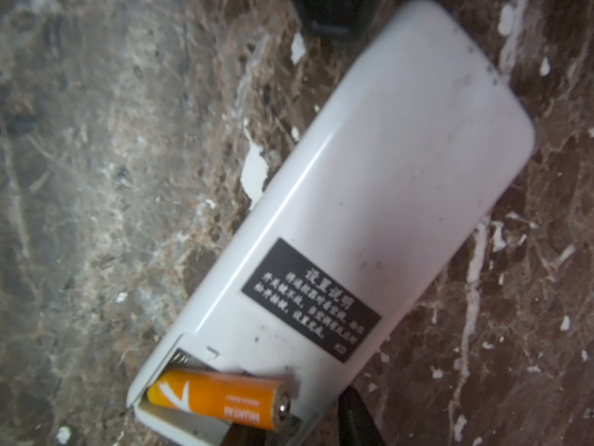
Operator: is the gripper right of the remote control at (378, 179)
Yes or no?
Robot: no
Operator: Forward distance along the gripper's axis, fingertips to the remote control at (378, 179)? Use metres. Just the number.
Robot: 0.009
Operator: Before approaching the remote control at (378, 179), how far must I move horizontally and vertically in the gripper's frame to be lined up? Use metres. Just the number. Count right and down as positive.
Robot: [0.022, -0.069]
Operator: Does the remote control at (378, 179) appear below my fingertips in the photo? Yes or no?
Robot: no
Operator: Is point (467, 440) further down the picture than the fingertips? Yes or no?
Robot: yes
